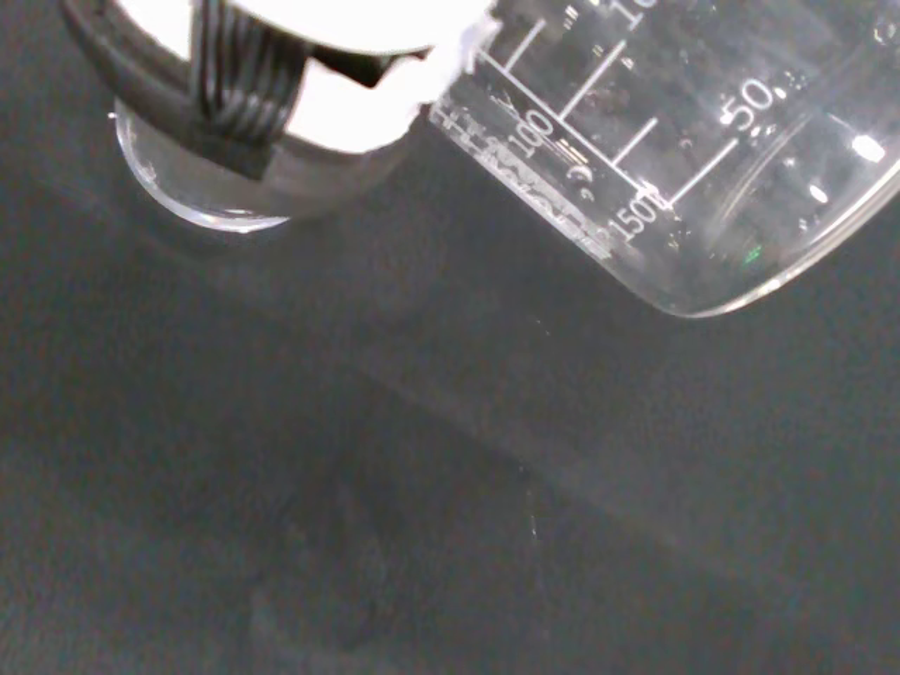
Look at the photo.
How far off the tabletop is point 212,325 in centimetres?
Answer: Relative to the tabletop, the height of point 212,325 is 0.0 cm.
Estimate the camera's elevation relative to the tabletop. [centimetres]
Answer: The lens's height over the tabletop is 25.0 cm.
